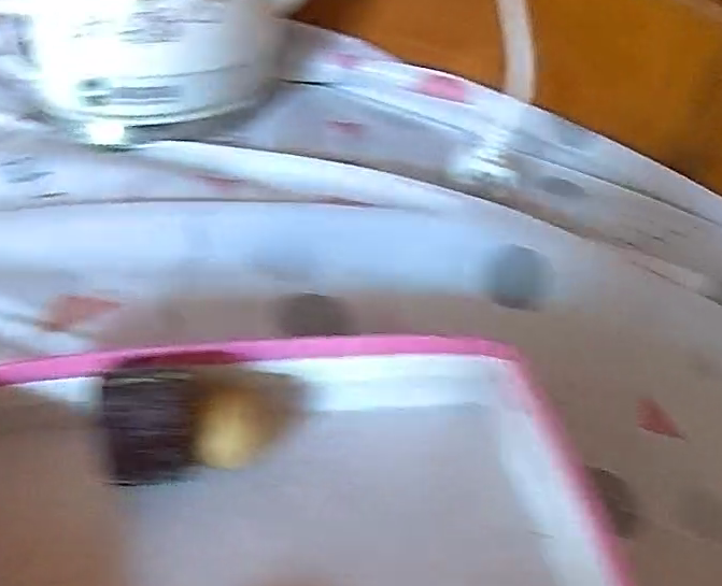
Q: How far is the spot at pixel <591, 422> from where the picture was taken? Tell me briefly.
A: Relative to the camera, the spot at pixel <591, 422> sits at a depth of 25.8 cm.
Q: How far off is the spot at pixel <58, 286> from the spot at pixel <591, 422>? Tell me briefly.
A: distance from the spot at pixel <591, 422> to the spot at pixel <58, 286> is roughly 22.9 cm
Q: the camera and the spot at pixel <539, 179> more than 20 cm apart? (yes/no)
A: Yes
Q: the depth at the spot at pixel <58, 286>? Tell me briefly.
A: In camera coordinates, the spot at pixel <58, 286> has a depth of 25.8 cm.
